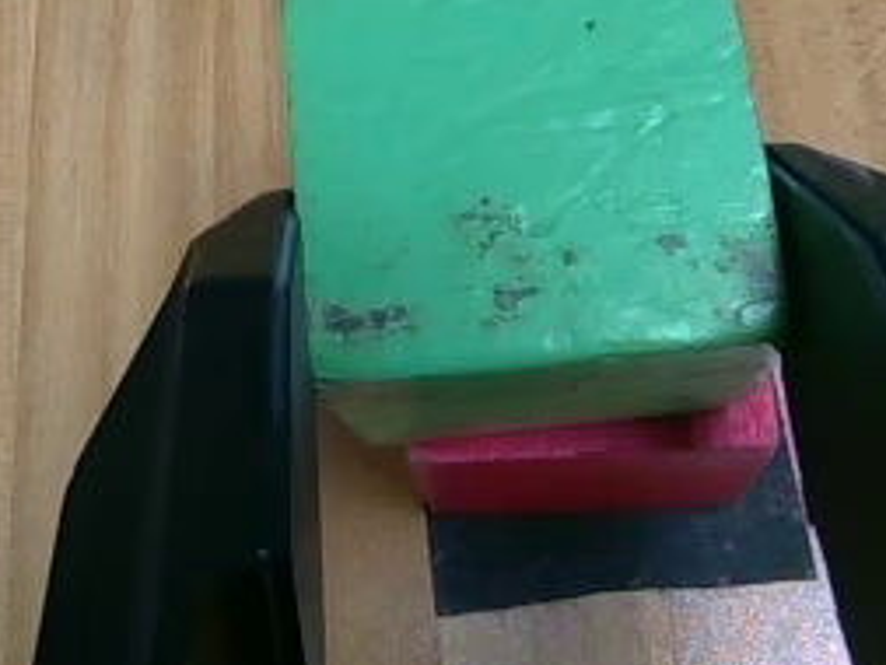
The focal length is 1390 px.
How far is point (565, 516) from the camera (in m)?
0.182
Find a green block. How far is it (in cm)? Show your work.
Pixel: (530, 155)
Edge pixels: (300, 205), (762, 147)
Size in pixels = √((762 − 300)² + (205 − 147)²) = 466 px
True size ≈ 3.8 cm
Depth = focal length × true size / size in pixels = 1390 × 3.8 / 466 = 11.3 cm
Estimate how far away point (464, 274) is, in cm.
11.1
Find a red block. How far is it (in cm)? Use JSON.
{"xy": [709, 456], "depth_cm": 14.3}
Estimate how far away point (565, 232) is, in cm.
11.1
